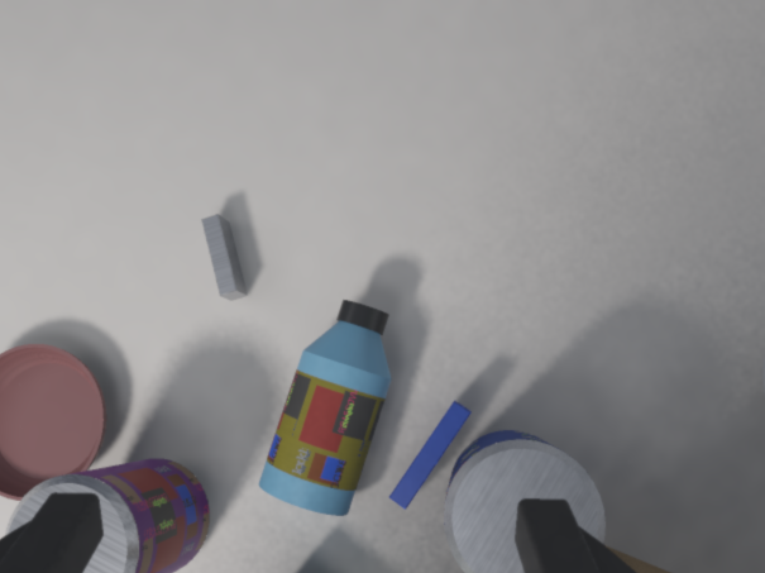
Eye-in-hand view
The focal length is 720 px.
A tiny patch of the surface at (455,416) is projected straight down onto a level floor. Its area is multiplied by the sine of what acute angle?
90°.

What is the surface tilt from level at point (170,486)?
90°.

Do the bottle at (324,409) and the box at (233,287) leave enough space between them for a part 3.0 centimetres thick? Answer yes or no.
Yes.

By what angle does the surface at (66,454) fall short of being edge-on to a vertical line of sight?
90°.

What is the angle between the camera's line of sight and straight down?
11°.

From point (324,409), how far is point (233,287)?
10.5 centimetres.

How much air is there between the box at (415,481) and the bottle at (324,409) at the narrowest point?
2.1 centimetres.

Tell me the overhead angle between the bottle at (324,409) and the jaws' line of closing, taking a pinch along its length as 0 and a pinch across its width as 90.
72°.

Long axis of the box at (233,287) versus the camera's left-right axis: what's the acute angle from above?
74°.

